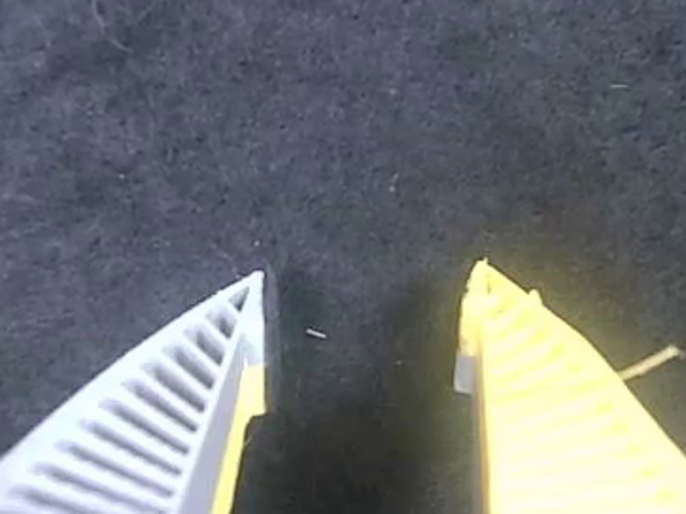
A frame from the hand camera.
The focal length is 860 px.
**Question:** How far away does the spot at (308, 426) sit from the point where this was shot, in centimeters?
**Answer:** 13.9 cm

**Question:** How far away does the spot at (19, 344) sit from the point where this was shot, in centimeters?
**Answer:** 12.0 cm

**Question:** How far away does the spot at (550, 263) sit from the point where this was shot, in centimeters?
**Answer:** 13.9 cm

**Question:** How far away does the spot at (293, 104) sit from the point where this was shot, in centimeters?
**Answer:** 12.9 cm

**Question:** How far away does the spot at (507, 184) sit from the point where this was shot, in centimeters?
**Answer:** 13.5 cm

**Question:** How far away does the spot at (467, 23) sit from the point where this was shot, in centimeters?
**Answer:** 12.9 cm

